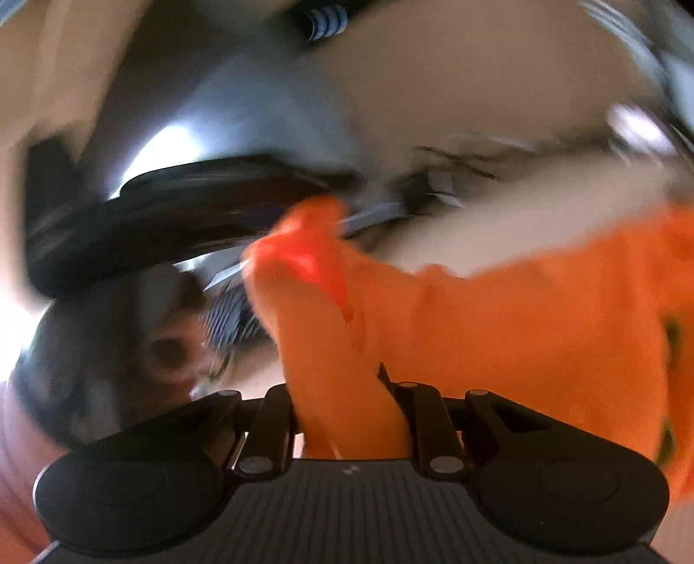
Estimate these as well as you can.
### How far is the pale tabletop at [477, 217] from where the picture was taken? In mm, please. Format: JSON
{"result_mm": 349}

### Could you tell me how far apart point [440, 244] and the pale tabletop at [477, 217] really are? In mm, please. Format: JSON
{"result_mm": 55}

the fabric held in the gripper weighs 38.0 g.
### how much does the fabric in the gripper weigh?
it weighs 38.0 g.

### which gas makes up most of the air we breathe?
nitrogen

### Find the depth of point [259, 352]. In mm, please. Format: JSON
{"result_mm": 452}

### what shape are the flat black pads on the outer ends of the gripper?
they're rounded, roughly oval discs.

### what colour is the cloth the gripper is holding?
the cloth is orange.

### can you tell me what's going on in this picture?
a black gripper is pinching a piece of orange cloth over a pale surface, with another dark device and some cables blurred in the background.

